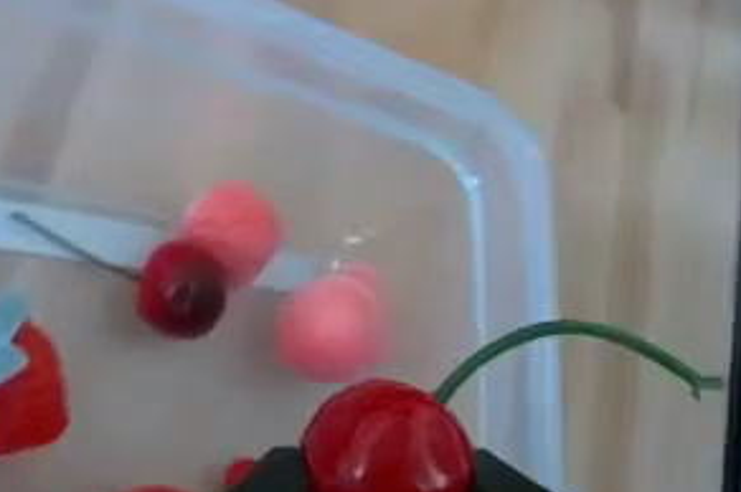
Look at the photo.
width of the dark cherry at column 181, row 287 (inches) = 0.9
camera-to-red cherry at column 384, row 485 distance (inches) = 3.8
